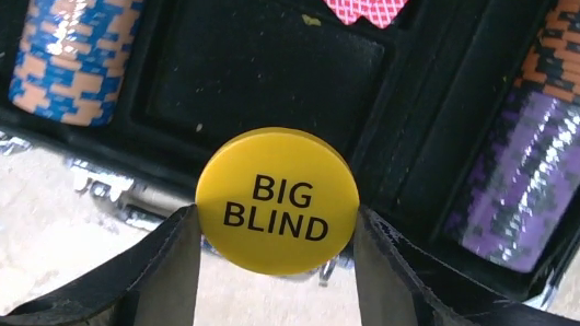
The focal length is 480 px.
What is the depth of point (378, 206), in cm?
22.2
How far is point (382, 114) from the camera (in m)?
0.197
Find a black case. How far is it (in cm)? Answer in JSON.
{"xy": [248, 61], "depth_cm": 20.8}
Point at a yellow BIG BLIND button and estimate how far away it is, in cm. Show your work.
Pixel: (278, 200)
Opposite edges: (196, 201), (358, 201)
Size in the image = 358 − 196 = 162 px
Real size ≈ 4.9 cm
Depth = focal length × real size / size in the image = 480 × 4.9 / 162 = 14.5 cm
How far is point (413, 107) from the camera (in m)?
0.210
